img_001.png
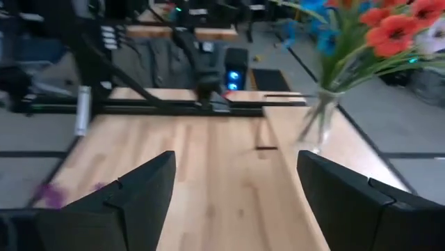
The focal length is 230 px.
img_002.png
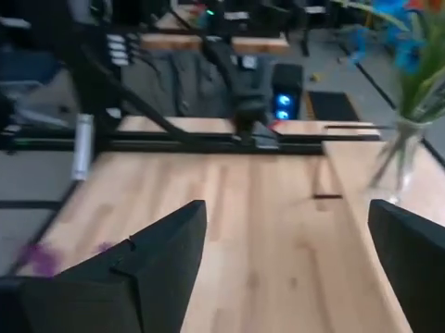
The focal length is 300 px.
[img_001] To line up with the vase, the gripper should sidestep right.
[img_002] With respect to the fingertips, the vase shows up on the right side of the frame.
